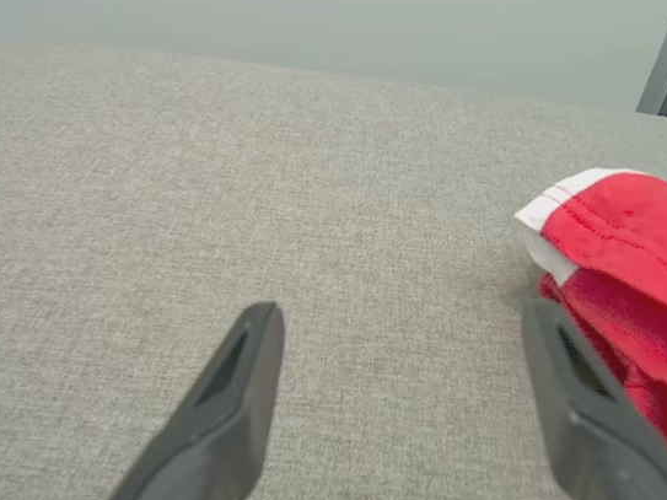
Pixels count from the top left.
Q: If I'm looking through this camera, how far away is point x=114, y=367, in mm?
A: 196 mm.
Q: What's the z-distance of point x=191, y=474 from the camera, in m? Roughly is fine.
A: Somewhere near 0.07 m.
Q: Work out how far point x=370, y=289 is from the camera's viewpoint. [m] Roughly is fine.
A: Looks like 0.23 m.
